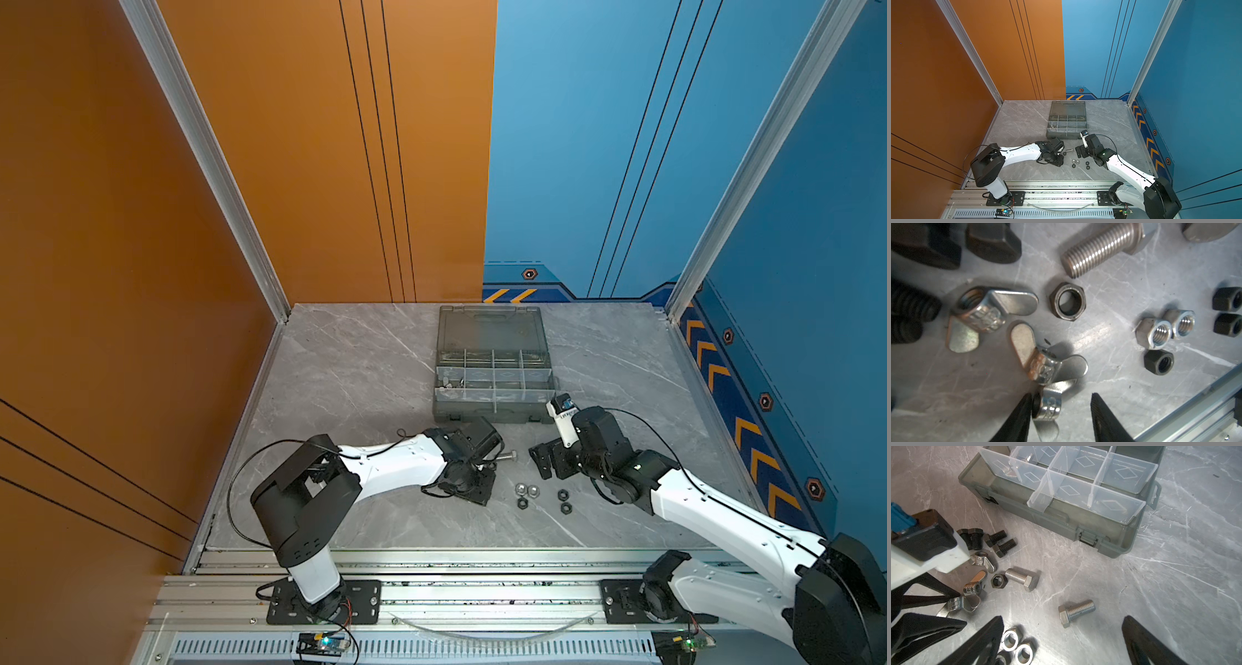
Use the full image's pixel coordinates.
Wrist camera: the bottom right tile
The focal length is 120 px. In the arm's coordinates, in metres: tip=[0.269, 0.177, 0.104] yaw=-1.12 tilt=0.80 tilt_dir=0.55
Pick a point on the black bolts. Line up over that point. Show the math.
Black bolts: pixel (989, 541)
Spot straight below the gripper: (1066, 611)
Gap right in the picture ≈ -0.126 m
Gap up in the picture ≈ 0.101 m
Picture right, in the arm's axes = (cos(yaw), sin(yaw)) = (cos(-1.12), sin(-1.12)) = (0.436, -0.900)
Picture up, in the arm's axes = (-sin(yaw), cos(yaw)) = (0.900, 0.436)
Move = gap right × picture right + gap up × picture up = -0.126 × (0.436, -0.900) + 0.101 × (0.900, 0.436) = (0.036, 0.157) m
Goal = tip + move = (0.269, 0.177) + (0.036, 0.157) = (0.305, 0.334) m
Distance to move = √(0.036² + 0.157²) = 0.161 m
Lined up already (within 0.02 m)? 0.161 ≥ 0.02, so no
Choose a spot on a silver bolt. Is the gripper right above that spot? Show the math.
Silver bolt: pixel (1077, 611)
Spot straight below the gripper: (1066, 611)
Gap right in the picture ≈ 0.016 m
Gap up in the picture ≈ 0.000 m
Picture right, in the arm's axes = (cos(yaw), sin(yaw)) = (cos(-1.12), sin(-1.12)) = (0.436, -0.900)
Picture up, in the arm's axes = (-sin(yaw), cos(yaw)) = (0.900, 0.436)
Move = gap right × picture right + gap up × picture up = 0.016 × (0.436, -0.900) + 0.000 × (0.900, 0.436) = (0.007, -0.014) m
Goal = tip + move = (0.269, 0.177) + (0.007, -0.014) = (0.276, 0.163) m
Distance to move = √(0.007² + (-0.014)²) = 0.016 m
Lined up (within 0.02 m)? 0.016 < 0.02, so yes
